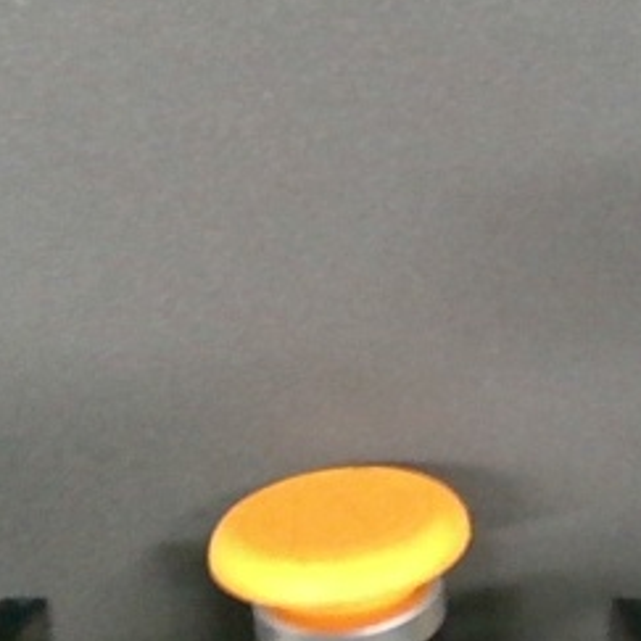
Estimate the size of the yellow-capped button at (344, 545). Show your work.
Physical size ≈ 3.7 cm
Endpoints: (222, 586), (462, 506)
Size in pixels = sqrt((462 - 222)^2 + (586 - 506)^2) = 253 px
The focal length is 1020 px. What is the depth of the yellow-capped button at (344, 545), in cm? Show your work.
Depth = focal length * physical size / size in pixels = 1020 * 3.7 / 253 = 14.9 cm
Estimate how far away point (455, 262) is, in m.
0.167
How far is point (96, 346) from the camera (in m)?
0.170
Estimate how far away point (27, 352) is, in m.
0.170
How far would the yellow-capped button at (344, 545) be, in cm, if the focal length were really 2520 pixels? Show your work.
Depth = focal length * physical size / size in pixels = 2520 * 3.7 / 253 = 36.9 cm
